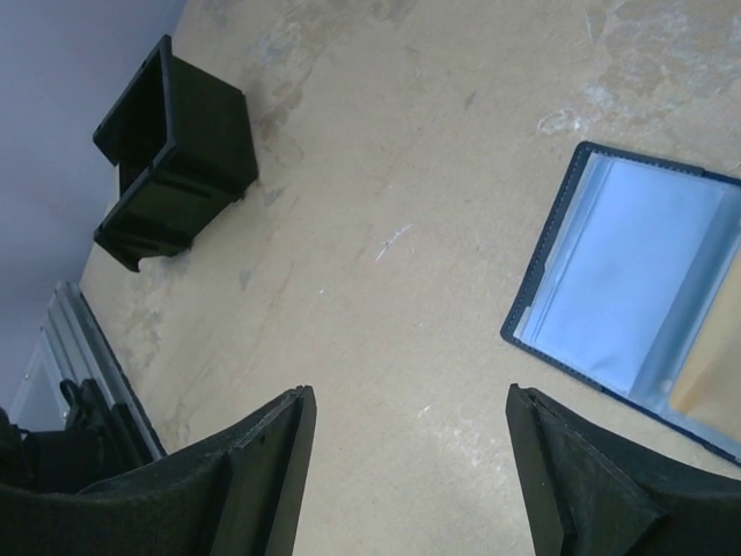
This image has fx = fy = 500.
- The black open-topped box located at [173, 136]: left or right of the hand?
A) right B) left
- B
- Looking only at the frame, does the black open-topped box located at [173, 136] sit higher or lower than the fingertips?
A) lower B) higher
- B
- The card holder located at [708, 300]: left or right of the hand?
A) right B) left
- A
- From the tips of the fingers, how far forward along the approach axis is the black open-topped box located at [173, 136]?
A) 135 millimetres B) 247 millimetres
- B
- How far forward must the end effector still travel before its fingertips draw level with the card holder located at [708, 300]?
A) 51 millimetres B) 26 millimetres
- A
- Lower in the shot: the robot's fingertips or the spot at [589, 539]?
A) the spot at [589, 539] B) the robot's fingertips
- A
